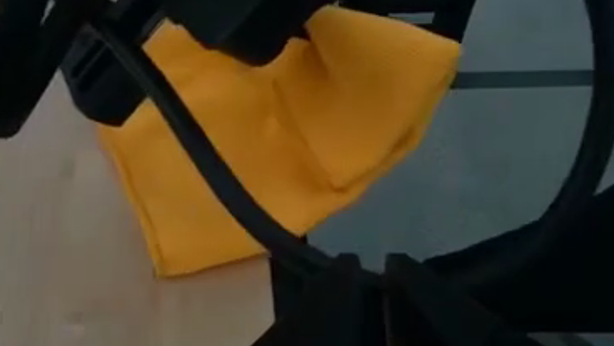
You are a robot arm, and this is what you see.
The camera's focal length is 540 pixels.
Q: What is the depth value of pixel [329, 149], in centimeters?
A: Approximately 27.6 centimeters.
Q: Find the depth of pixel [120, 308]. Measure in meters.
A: 0.257 meters from the camera.
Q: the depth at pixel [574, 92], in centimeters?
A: 152.0 centimeters.
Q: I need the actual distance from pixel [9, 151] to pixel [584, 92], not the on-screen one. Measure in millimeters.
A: It comes to 1565 millimeters.
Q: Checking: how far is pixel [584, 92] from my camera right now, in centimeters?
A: Its depth is about 152.2 centimeters.
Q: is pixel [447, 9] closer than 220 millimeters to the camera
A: Nope.
